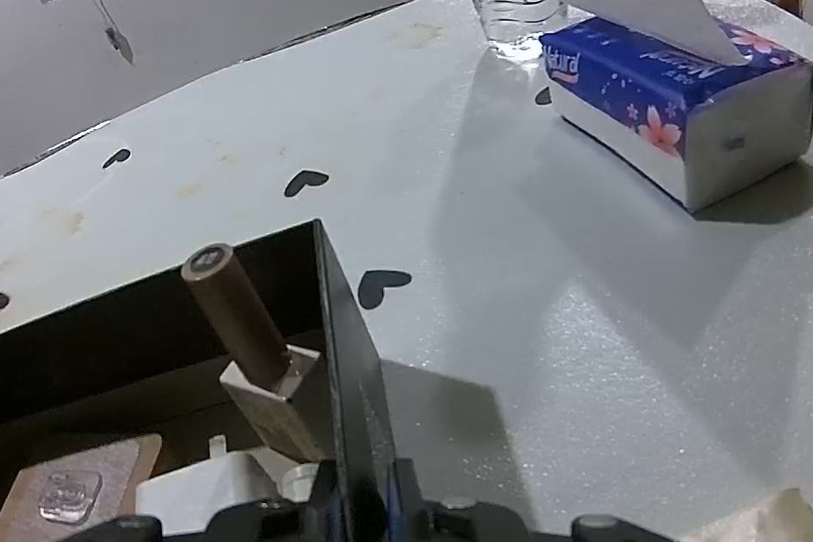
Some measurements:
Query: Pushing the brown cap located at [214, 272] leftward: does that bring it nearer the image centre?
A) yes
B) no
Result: B)
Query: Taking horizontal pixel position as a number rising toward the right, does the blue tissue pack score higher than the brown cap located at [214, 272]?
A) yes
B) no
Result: A)
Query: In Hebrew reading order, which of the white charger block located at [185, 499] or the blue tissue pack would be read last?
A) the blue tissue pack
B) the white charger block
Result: B)
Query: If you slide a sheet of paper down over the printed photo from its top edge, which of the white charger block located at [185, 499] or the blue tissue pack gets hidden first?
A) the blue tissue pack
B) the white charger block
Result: A)
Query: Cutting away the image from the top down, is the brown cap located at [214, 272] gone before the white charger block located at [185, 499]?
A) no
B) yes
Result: B)
